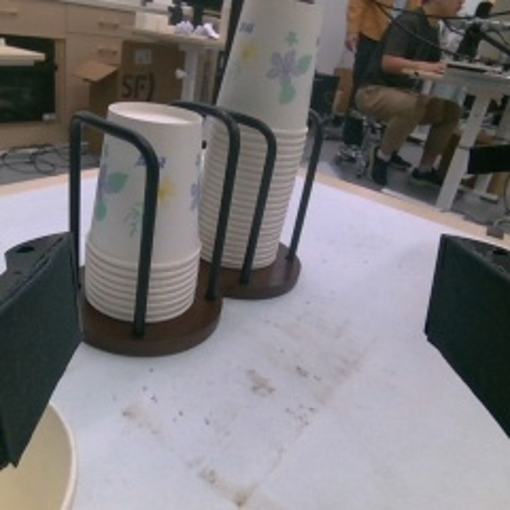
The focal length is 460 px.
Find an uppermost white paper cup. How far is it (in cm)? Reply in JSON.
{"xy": [270, 69], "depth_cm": 29.5}
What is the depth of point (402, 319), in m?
0.348
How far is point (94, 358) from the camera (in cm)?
26.0
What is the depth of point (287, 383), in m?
0.263
